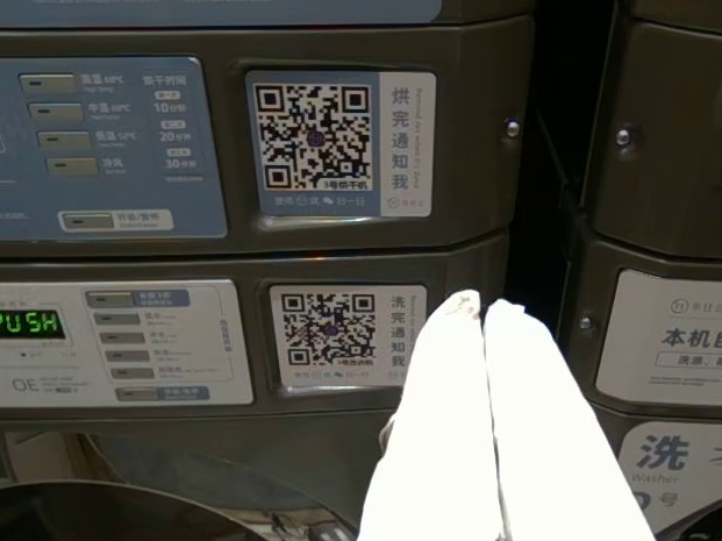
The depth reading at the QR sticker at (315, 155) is 42 centimeters.
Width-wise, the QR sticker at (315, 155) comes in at 6 centimeters.
